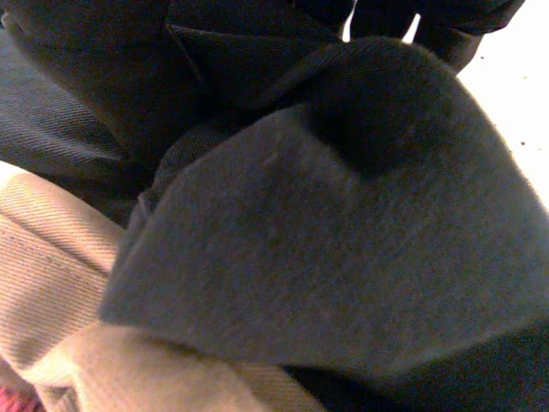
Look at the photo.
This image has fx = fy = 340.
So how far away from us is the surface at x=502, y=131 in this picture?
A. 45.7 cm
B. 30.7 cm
A
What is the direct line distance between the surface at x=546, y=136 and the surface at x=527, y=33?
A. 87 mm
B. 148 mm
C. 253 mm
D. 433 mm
B
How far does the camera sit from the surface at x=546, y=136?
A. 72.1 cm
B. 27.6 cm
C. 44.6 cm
C
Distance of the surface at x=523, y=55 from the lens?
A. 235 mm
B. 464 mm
B
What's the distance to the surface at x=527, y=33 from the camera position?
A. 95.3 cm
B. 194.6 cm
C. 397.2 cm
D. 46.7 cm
D
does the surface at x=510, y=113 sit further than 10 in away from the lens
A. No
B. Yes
B
